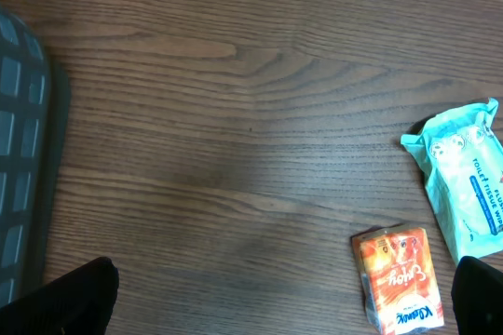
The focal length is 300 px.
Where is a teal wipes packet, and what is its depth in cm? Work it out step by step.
Location: (484, 205)
Edges: (444, 111), (501, 249)
Apparent size = sqrt((501 - 444)^2 + (249 - 111)^2) = 149 px
True size ≈ 11.6 cm
Depth = focal length * true size / apparent size = 300 * 11.6 / 149 = 23.4 cm
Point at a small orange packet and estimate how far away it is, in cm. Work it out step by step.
Location: (391, 249)
Edges: (363, 288), (434, 273)
Apparent size = sqrt((434 - 363)^2 + (288 - 273)^2) = 73 px
True size ≈ 5.4 cm
Depth = focal length * true size / apparent size = 300 * 5.4 / 73 = 22.2 cm
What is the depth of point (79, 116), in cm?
25.3
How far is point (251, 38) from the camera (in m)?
0.258
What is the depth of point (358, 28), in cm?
25.9
